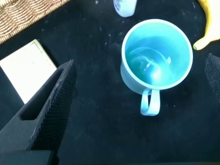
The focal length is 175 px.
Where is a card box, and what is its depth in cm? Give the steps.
Pixel: (26, 72)
Endpoints: (11, 82), (50, 58)
Span in pixels = sqrt((50 - 11)^2 + (82 - 58)^2) = 46 px
Real span ≈ 6.2 cm
Distance from the camera = focal length * real span / span in pixels = 175 * 6.2 / 46 = 23.6 cm
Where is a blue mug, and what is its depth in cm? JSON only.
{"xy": [157, 62], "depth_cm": 26.4}
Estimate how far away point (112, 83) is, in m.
0.269
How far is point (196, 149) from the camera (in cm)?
24.8
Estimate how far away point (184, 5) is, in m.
0.313
